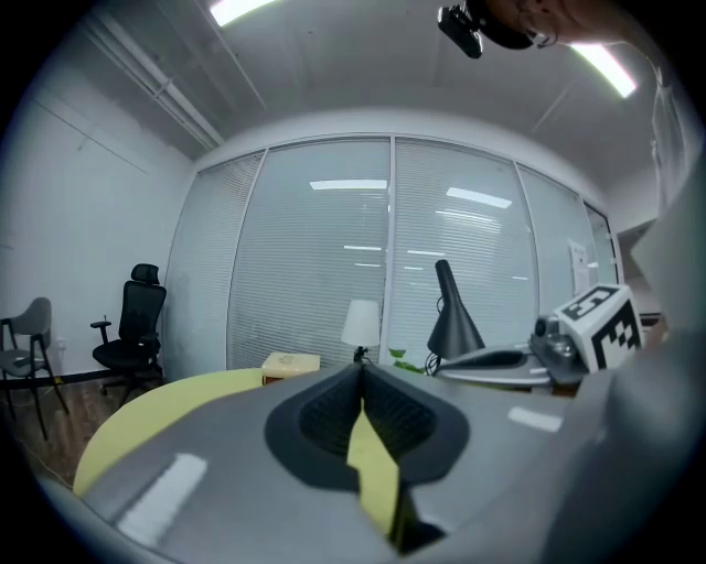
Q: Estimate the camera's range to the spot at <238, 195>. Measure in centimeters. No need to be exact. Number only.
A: 120
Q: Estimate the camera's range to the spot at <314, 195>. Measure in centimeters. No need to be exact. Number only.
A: 109
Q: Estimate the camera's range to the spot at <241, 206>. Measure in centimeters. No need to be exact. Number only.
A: 117
